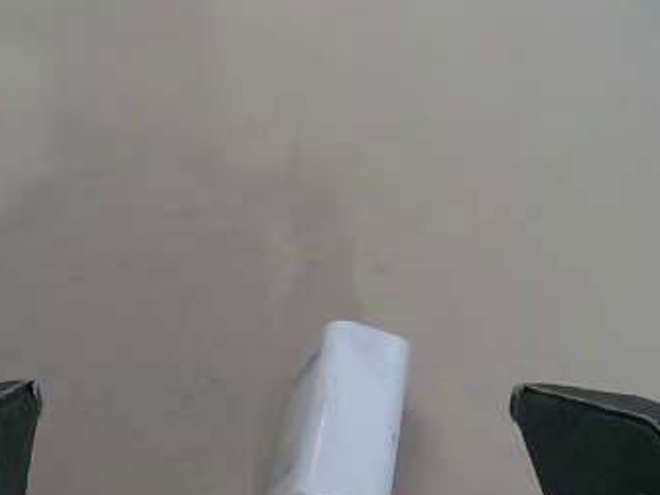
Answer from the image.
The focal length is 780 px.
| sensor-to-charger at (337, 432) distance | 0.164 m. |
| point (10, 397) distance from lens | 0.087 m. |
| straight-line distance point (10, 397) to the charger at (337, 432) | 0.089 m. |
